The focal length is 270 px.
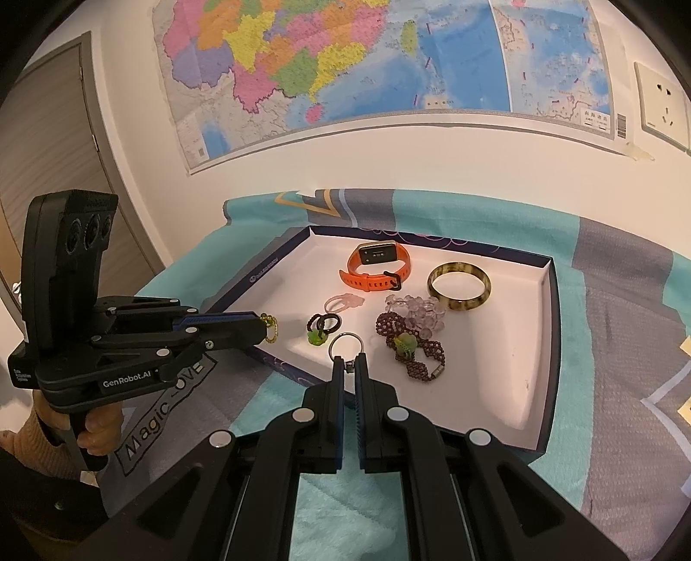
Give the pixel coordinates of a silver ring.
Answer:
(343,344)

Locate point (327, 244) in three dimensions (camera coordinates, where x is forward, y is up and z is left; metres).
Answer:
(0.344, 0.072, 0.026)

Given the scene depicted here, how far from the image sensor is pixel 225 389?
0.679 feet

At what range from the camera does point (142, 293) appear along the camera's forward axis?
39.7 cm

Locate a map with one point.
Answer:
[346,65]

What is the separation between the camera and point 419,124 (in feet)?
0.895

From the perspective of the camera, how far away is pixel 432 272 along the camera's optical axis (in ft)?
0.816

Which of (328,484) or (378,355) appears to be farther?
(378,355)

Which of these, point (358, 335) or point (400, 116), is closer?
point (358, 335)

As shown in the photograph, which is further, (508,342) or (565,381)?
(508,342)

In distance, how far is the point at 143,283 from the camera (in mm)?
1127

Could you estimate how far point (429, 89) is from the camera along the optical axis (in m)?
0.234

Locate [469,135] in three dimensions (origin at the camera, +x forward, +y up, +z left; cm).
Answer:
(24.9, 19.6, -14.7)

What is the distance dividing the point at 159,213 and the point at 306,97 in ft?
3.410

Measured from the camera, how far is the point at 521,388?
0.149 m

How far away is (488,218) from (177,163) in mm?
840

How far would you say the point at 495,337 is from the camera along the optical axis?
0.187m

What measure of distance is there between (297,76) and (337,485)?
19.24 inches

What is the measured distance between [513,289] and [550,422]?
149mm
